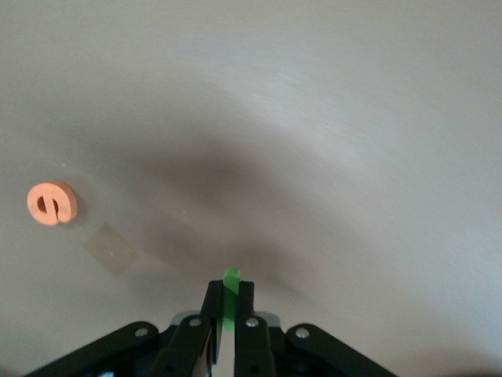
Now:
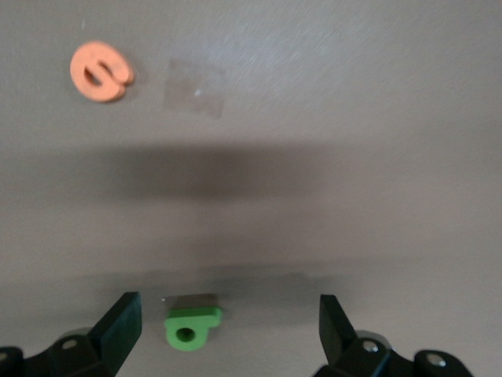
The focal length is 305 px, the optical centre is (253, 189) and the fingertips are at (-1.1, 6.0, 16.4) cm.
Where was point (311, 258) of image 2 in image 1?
out of view
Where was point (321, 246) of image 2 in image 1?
out of view
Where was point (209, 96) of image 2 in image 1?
[117, 261]
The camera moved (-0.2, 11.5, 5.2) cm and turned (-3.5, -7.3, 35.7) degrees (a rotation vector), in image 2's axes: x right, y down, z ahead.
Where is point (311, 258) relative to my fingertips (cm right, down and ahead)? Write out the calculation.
In image 1: out of view, so can't triangulate
Estimated depth ~ 17.4 cm
Right of the camera = (x - centre x) * depth / focal length = (311 - 253) * 17.4 / 305 = 3.3 cm
Down from the camera = (y - centre y) * depth / focal length = (258 - 189) * 17.4 / 305 = 3.9 cm
Offset = (right, down, depth) - fingertips = (3.3, 3.9, 17.4) - (-1.1, 6.0, 16.4) = (4.4, -2.1, 1.0) cm
If I closed now, would that point be between the fingertips? no
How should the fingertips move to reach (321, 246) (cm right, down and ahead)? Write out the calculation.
In image 1: out of view, so can't triangulate
Estimated depth ~ 17.2 cm
Right of the camera = (x - centre x) * depth / focal length = (321 - 253) * 17.2 / 305 = 3.8 cm
Down from the camera = (y - centre y) * depth / focal length = (246 - 189) * 17.2 / 305 = 3.2 cm
Offset = (right, down, depth) - fingertips = (3.8, 3.2, 17.2) - (-1.1, 6.0, 16.4) = (4.9, -2.8, 0.8) cm
If I closed now, would that point be between the fingertips? no
